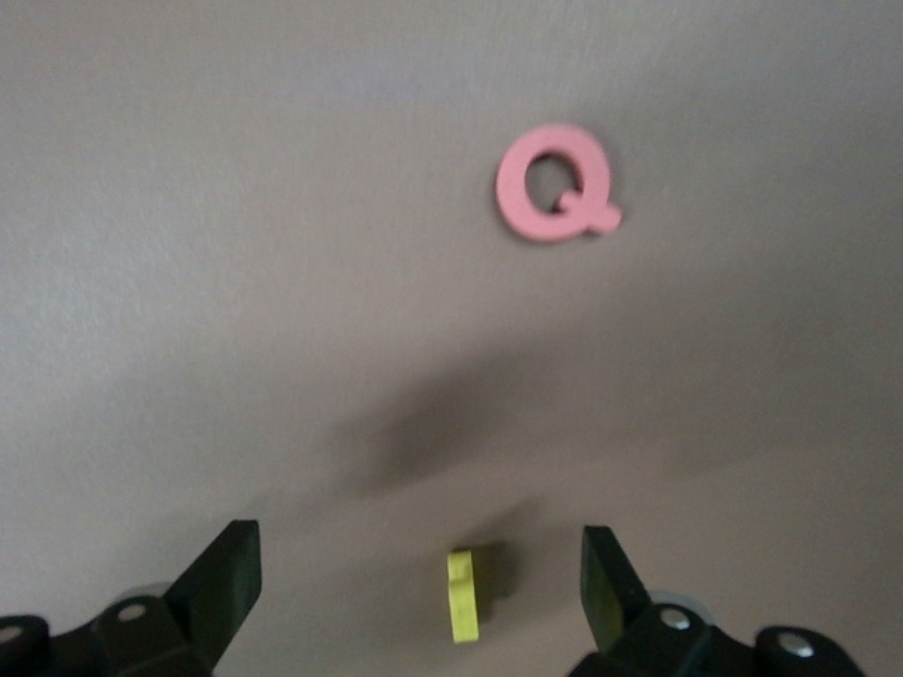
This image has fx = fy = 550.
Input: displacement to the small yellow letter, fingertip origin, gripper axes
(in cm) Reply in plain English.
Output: Getting the fingertips onto the small yellow letter requires moving 1.3cm right, 2.1cm down and 1.2cm forward.
